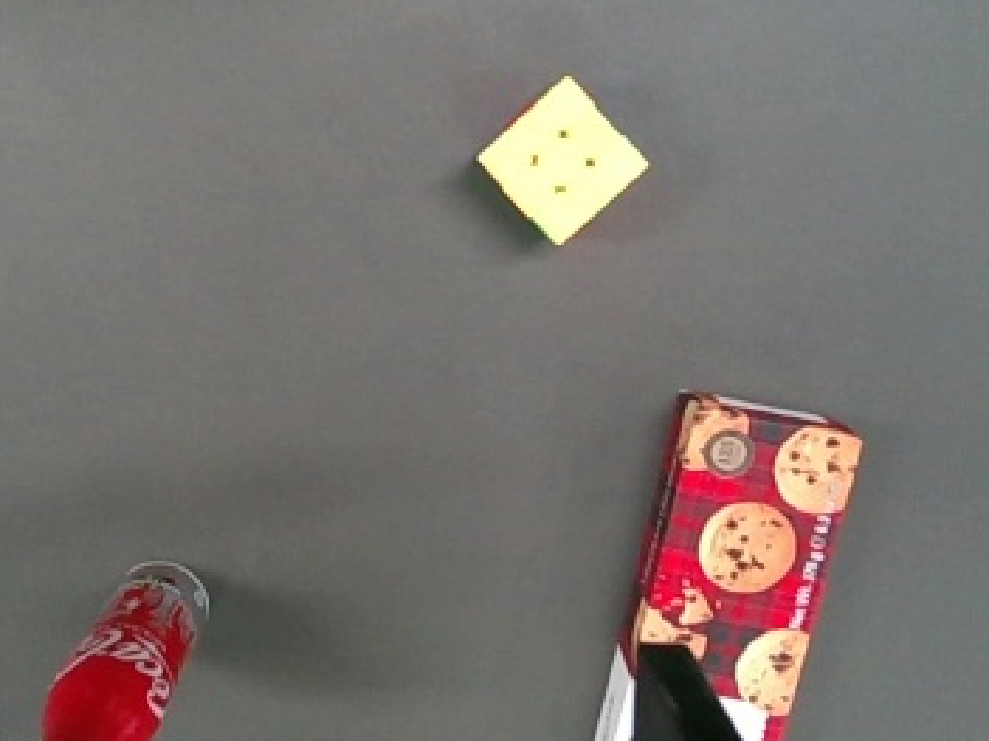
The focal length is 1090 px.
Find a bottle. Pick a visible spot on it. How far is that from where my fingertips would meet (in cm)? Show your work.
Where the fingertips would meet: pixel (302, 665), depth ≈ 15.5 cm
Bottle: pixel (111, 691), depth ≈ 48.3 cm
Forward = object depth - fingertip depth = 48.3 - 15.5 = 32.8 cm
Right of the fingertips ≈ -10.6 cm
Down from the fingertips ≈ 12.5 cm
Total distance = sqrt(forward^2 + right^2 + down^2) = sqrt(32.8^2 + (-10.6)^2 + 12.5^2) = 36.7 cm
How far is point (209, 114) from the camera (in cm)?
55.7
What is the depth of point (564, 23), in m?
0.55
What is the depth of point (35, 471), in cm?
58.8
